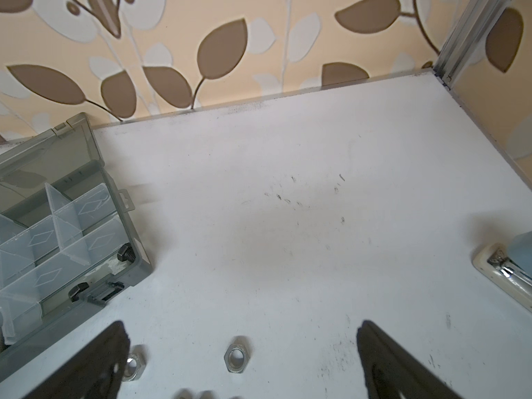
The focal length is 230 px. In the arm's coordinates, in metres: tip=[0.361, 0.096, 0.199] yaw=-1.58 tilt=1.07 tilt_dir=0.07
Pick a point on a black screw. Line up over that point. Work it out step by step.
Black screw: pixel (125, 255)
Where the gripper would land: (266, 358)
Error right in the picture ~ -0.185 m
Error up in the picture ~ 0.110 m
Picture right, in the arm's axes = (cos(yaw), sin(yaw)) = (cos(-1.58), sin(-1.58)) = (-0.009, -1.000)
Picture up, in the arm's axes = (-sin(yaw), cos(yaw)) = (1.000, -0.009)
Move = error right * picture right + error up * picture up = -0.185 * (-0.009, -1.000) + 0.110 * (1.000, -0.009) = (0.112, 0.184) m
Goal = tip + move = (0.361, 0.096) + (0.112, 0.184) = (0.473, 0.280) m
Length of the move = sqrt(0.112**2 + 0.184**2) = 0.215 m
Lined up before moving (within 0.02 m)? 0.215 >= 0.02, so no
